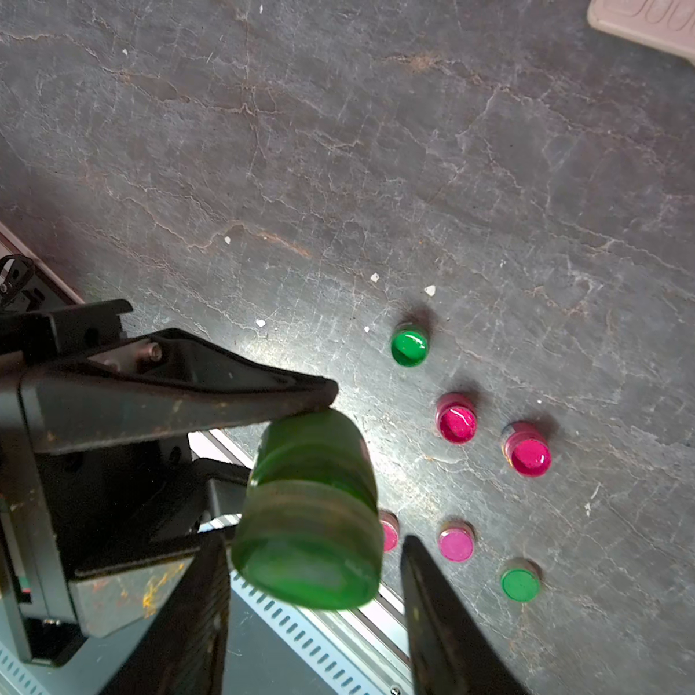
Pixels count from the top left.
(1) How far left or right of the fingertips is the lid near [308, 542]? Answer in a sentence.
Solution: To line the gripper up with the lid near [308, 542], it needs to move 0.2 cm to the left.
(2) Where does the lid near [308, 542] lie vertically with respect to the gripper's line of approach, according to the wrist camera? Answer in a sentence.
Solution: Seen from the wrist camera, the lid near [308, 542] sits off the gripper axis vertically, at 1.6 cm up.
